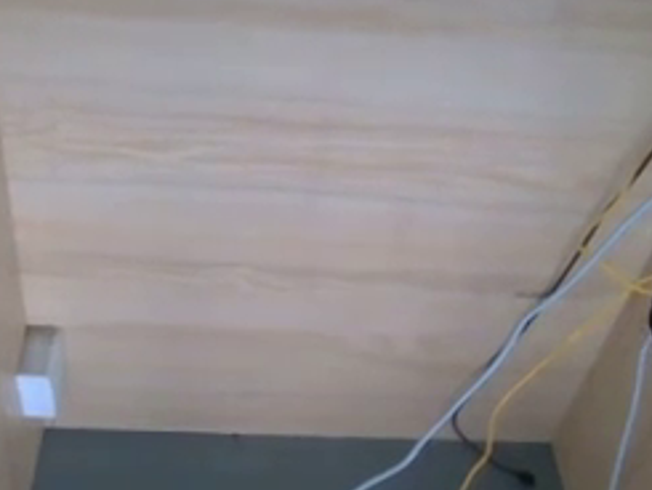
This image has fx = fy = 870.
Depth-wise, the surface at (224, 366) exceeds the surface at (235, 54) by 10.8 inches.
Depth-wise, the surface at (363, 326) exceeds the surface at (174, 115) by 8.8 inches.
The surface at (318, 408) is at a depth of 48.6 inches.
The camera is separated from the surface at (65, 456) by 45.9 inches.
In this image, the depth of the surface at (62, 307) is roughly 41.5 inches.
The real-world distance between the surface at (62, 307) and the surface at (65, 456) is approximately 9.3 inches.
